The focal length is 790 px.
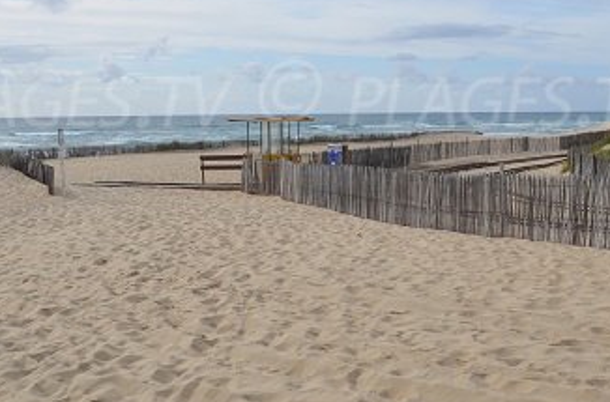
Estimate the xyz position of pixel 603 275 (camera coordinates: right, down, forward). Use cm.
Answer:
(298, 75, 782)

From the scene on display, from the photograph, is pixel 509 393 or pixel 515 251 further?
pixel 515 251

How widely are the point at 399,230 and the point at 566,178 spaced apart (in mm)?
2500

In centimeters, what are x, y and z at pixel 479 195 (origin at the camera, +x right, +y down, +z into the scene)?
(238, -8, 1065)

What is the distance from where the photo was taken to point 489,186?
10.5 meters

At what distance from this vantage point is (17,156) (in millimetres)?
25010

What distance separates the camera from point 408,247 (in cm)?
974

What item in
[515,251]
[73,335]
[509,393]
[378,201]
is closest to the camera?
[509,393]

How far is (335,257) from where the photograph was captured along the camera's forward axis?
912 cm

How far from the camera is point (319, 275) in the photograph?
8.10m

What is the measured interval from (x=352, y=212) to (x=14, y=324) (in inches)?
287

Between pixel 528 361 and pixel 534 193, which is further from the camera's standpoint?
pixel 534 193

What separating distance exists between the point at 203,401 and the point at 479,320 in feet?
7.79

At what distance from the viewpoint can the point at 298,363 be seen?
5.37 m

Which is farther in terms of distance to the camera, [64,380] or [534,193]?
[534,193]

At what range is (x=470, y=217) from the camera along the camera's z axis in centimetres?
1082

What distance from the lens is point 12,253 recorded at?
10299 millimetres

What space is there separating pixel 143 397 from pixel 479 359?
2.13 metres

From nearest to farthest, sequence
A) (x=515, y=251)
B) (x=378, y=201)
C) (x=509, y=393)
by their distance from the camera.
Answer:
1. (x=509, y=393)
2. (x=515, y=251)
3. (x=378, y=201)

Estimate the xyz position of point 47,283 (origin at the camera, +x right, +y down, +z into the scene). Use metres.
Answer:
(-2.62, 0.83, 8.29)

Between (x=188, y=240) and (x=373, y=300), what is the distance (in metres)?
4.04

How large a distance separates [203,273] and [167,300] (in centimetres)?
102

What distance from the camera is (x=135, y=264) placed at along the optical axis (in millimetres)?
8923
